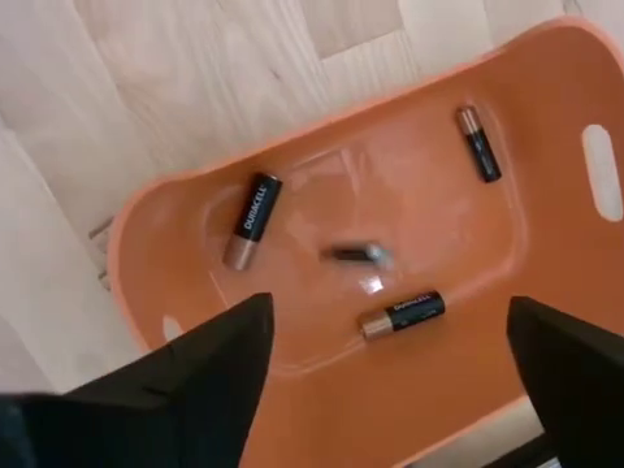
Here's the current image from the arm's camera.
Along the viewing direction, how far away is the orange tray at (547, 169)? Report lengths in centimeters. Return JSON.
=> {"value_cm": 21.7}
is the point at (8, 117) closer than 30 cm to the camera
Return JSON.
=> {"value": true}
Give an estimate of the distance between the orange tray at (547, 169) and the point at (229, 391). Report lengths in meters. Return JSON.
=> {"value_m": 0.210}
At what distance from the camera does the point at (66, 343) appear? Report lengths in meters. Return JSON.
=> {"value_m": 0.219}
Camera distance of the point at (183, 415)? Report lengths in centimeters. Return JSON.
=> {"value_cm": 6.2}
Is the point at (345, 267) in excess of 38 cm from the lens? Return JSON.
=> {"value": false}
